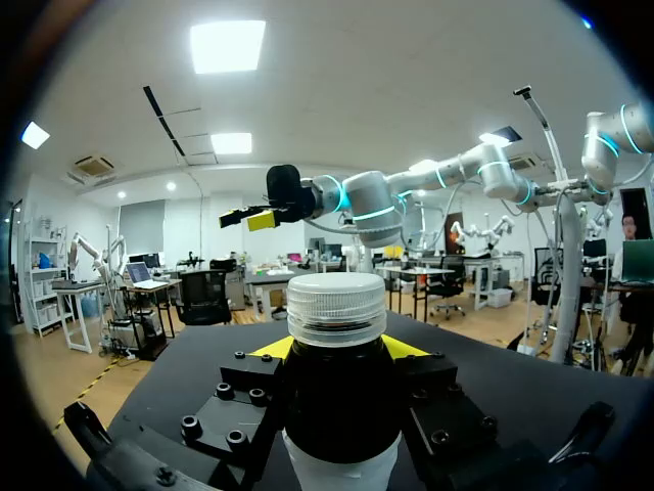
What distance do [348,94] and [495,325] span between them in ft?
10.280

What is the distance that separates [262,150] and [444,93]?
2121mm

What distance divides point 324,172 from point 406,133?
1.307m

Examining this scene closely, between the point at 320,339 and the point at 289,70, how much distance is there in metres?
1.756

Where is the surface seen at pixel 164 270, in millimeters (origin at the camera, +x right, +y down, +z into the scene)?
(-2943, 320, 2904)

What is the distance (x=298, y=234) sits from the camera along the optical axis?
3746mm

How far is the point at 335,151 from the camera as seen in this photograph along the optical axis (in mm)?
2548

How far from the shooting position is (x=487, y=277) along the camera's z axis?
3.317 meters

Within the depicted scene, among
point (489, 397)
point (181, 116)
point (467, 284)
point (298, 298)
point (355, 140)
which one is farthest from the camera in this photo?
point (467, 284)

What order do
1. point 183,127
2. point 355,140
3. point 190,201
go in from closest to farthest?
point 183,127, point 355,140, point 190,201

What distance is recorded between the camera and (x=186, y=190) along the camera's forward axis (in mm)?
2985

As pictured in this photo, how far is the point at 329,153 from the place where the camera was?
2599 mm

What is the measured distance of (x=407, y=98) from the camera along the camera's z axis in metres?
1.485

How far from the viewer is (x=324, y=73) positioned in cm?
121.1

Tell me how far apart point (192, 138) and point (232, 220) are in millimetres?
2317

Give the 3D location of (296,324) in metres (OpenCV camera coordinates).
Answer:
(-0.016, 0.032, 0.090)

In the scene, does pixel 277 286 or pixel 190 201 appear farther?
pixel 190 201

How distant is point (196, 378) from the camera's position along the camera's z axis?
283 mm

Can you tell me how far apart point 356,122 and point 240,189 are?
232.8 centimetres

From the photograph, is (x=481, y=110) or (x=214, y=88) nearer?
(x=214, y=88)

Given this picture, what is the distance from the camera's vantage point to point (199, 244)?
10.823 ft

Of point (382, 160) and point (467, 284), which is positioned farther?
point (467, 284)

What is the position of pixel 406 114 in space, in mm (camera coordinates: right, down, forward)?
(709, -1353, 1728)
